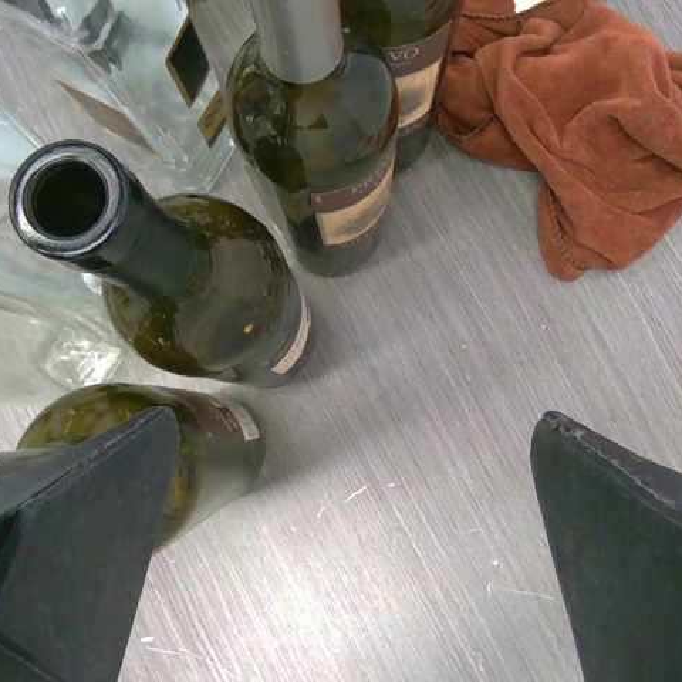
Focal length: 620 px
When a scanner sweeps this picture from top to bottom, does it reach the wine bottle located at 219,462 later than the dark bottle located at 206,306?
yes

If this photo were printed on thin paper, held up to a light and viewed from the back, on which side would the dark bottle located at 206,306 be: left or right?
right

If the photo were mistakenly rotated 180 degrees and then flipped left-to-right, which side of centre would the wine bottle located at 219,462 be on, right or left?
left

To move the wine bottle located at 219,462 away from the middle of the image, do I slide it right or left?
left

